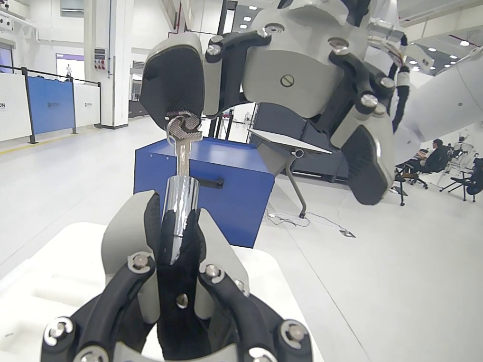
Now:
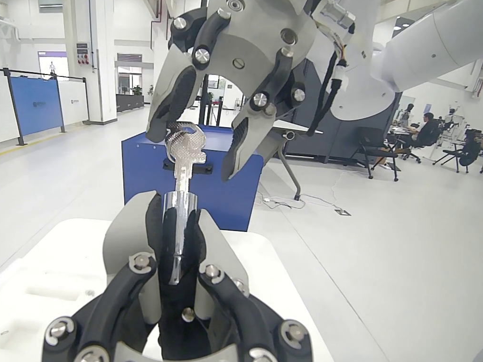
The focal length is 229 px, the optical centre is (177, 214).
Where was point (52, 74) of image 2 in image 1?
[68, 77]
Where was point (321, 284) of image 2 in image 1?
[323, 305]
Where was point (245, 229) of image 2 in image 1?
[251, 245]
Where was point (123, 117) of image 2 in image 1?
[134, 123]
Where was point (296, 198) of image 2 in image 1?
[301, 215]
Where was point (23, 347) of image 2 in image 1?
[27, 351]
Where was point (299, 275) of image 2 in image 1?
[300, 294]
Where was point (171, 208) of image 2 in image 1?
moved
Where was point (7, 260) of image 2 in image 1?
[10, 257]
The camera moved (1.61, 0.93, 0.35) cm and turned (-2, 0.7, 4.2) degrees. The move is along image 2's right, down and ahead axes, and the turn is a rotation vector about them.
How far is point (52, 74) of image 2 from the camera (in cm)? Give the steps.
Same point in image 1: (68, 77)
Lens distortion: too large to triangulate
Depth by eye ~ 446.4 cm
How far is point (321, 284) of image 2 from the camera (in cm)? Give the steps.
Same point in image 1: (323, 305)
Lens distortion: small
With the camera's turn undone = (323, 305) rotated by (2, -0.7, -4.2) degrees = (323, 285)
Parallax in x = 323 - 321 = 2 px, too small to triangulate
Depth by eye ~ 139.1 cm
